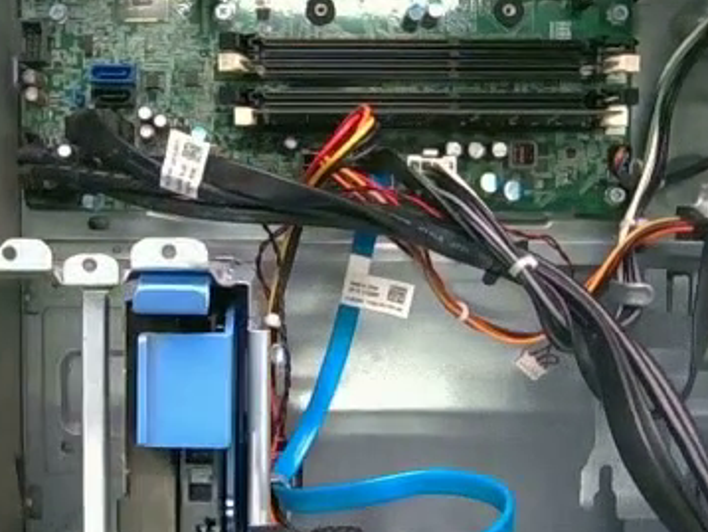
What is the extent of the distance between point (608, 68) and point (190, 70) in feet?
0.526

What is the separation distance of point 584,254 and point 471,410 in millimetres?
80

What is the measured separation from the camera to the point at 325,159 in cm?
25.3

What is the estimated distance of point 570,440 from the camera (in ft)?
1.141

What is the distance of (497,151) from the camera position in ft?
1.018

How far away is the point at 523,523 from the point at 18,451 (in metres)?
0.215

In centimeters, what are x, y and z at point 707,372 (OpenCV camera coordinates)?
(11.4, 3.5, 27.1)

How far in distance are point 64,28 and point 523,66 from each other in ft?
0.593

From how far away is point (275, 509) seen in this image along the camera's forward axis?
233mm

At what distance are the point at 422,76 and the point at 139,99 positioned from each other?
0.366 ft

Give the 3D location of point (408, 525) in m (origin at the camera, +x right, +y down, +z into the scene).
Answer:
(0.023, 0.112, 0.344)

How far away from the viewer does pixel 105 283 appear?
16.9cm

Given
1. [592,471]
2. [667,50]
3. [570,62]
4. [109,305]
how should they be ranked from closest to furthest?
[109,305]
[592,471]
[570,62]
[667,50]

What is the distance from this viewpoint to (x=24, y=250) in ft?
0.547

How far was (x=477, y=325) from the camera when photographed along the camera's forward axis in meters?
0.319

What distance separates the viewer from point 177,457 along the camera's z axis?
179mm

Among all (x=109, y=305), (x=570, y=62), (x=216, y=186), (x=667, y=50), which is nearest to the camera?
(x=109, y=305)

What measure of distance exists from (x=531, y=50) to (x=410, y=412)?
155 millimetres

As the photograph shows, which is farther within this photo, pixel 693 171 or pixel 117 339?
pixel 693 171

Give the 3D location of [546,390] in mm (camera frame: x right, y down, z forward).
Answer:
(81, 53, 345)

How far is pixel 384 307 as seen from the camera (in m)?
0.280

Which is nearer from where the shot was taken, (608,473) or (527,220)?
(608,473)

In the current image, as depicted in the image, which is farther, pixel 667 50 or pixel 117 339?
pixel 667 50
